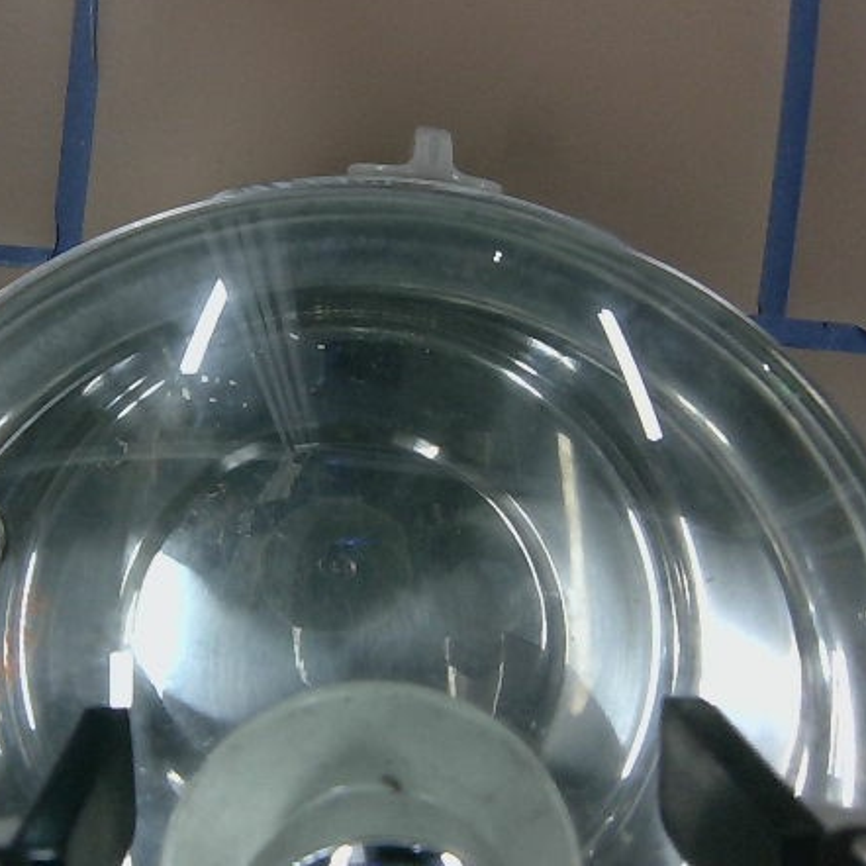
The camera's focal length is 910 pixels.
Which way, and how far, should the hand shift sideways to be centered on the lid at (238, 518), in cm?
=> 3.8 cm to the left, more or less.
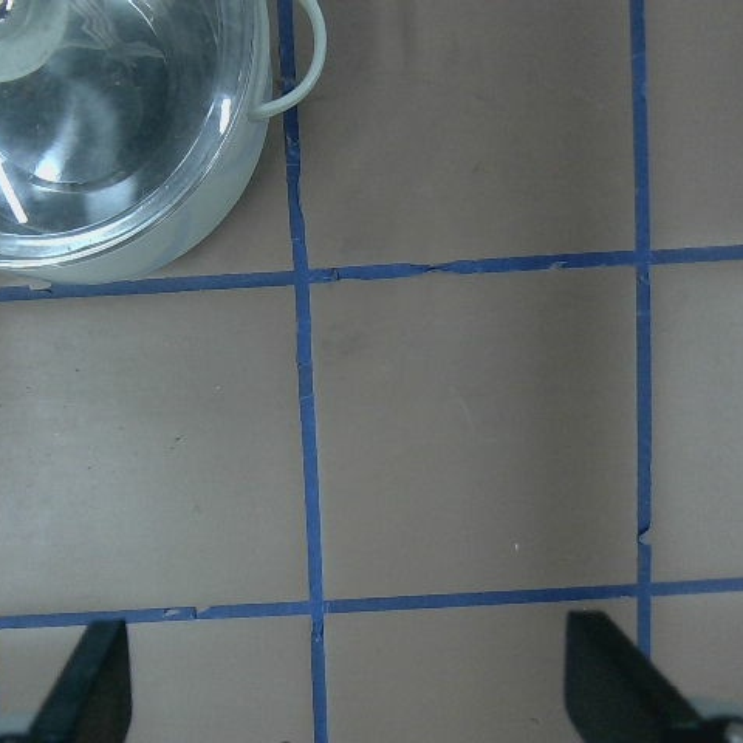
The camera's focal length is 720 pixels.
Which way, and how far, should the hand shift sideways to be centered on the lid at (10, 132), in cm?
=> 18.7 cm to the left, more or less.
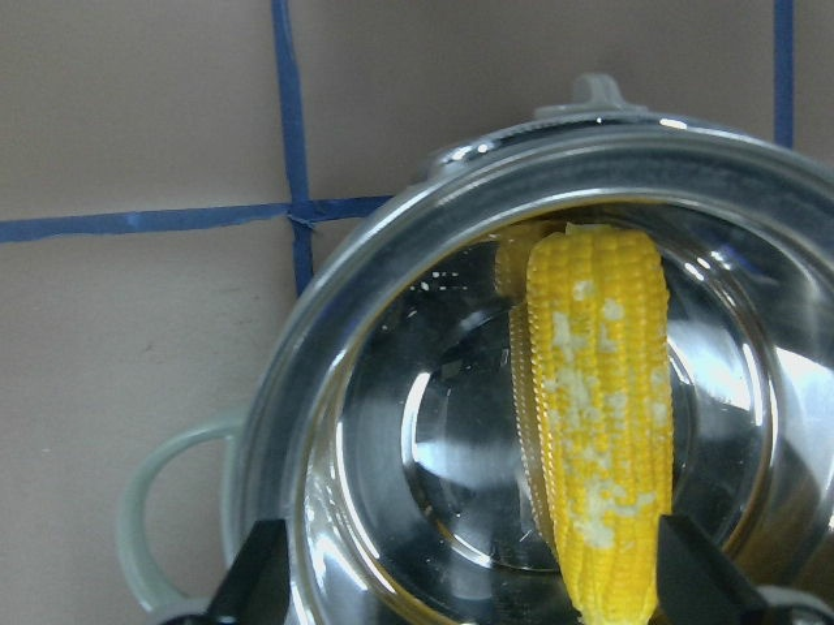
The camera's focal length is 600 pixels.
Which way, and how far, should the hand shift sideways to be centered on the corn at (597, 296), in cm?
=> 5.1 cm to the right, more or less.
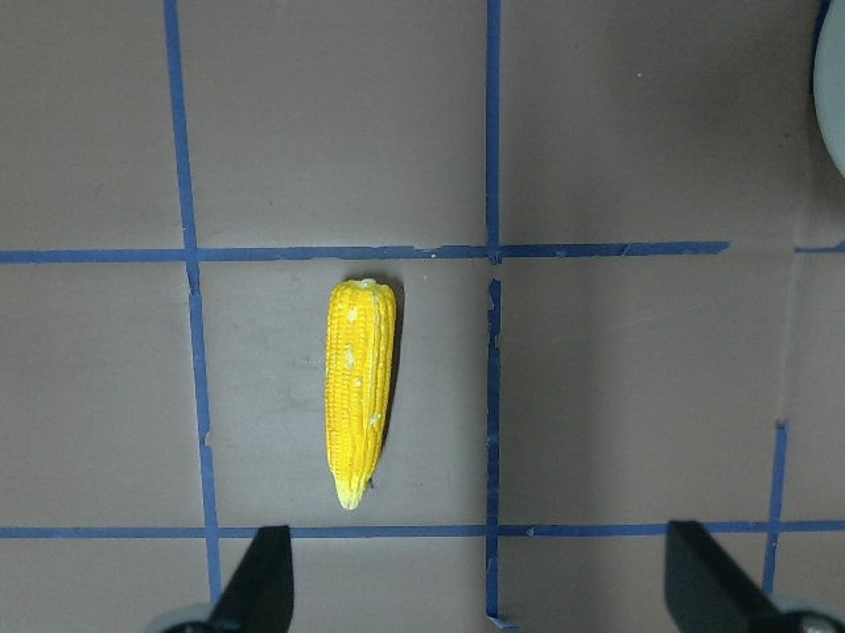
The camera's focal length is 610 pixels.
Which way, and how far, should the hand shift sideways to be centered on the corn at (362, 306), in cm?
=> 6.0 cm to the left, more or less.
